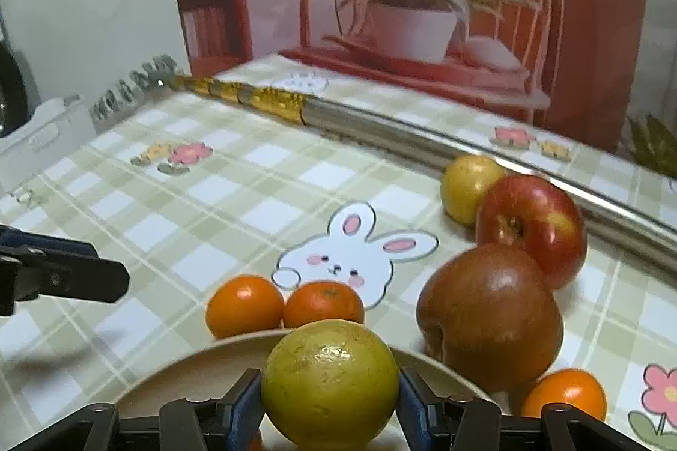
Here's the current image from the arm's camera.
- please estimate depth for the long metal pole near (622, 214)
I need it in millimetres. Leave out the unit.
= 262
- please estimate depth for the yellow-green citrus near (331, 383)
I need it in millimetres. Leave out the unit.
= 120
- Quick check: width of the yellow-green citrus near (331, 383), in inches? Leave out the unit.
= 1.6
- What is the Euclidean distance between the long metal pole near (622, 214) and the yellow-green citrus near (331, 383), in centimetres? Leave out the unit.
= 25.5
